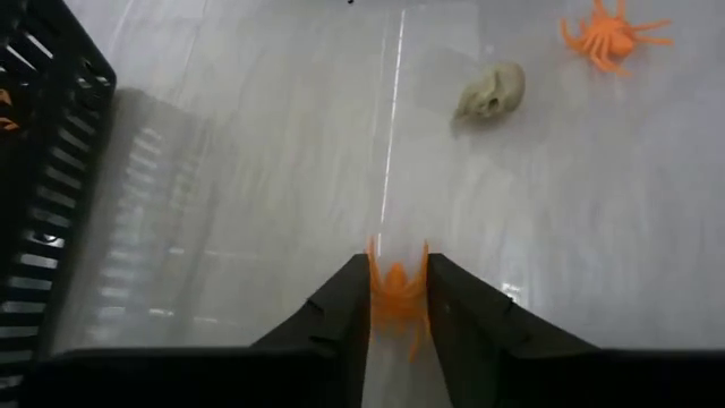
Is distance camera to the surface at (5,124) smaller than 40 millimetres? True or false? false
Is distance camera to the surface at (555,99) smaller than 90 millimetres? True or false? false
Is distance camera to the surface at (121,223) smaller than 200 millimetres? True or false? true
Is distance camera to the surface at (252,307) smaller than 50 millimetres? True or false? false
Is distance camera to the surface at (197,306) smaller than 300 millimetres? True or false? true
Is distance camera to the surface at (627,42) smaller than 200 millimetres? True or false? true
